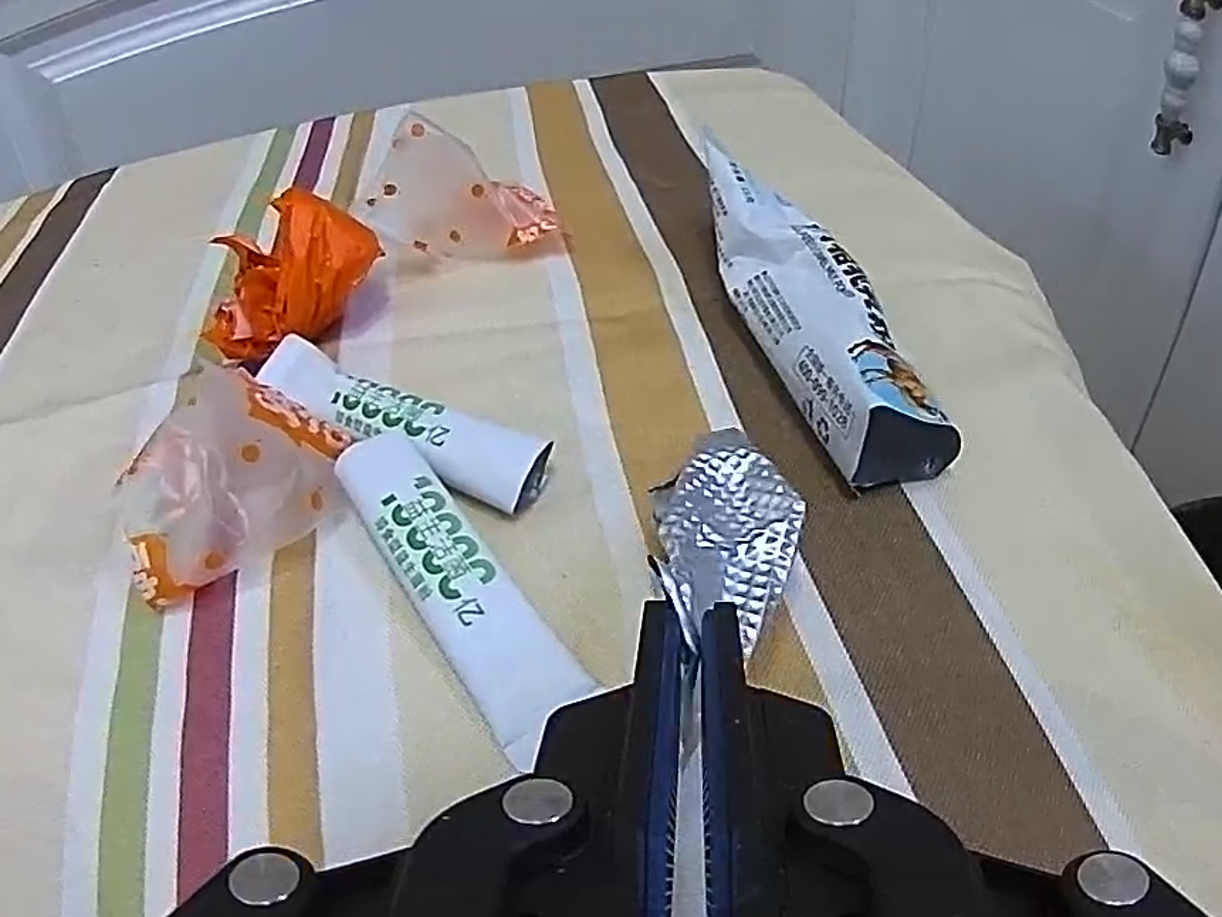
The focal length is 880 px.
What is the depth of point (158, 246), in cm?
30.4
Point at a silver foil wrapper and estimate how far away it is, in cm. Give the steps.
Pixel: (733, 514)
Opposite edges: (652, 515), (791, 564)
Size in pixels = sqrt((791 - 652)^2 + (564 - 515)^2) = 147 px
Physical size ≈ 2.7 cm
Distance = focal length * physical size / size in pixels = 880 * 2.7 / 147 = 16.2 cm
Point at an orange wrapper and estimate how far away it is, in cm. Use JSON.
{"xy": [291, 283], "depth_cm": 23.0}
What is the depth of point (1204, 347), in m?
0.517
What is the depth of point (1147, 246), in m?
0.538
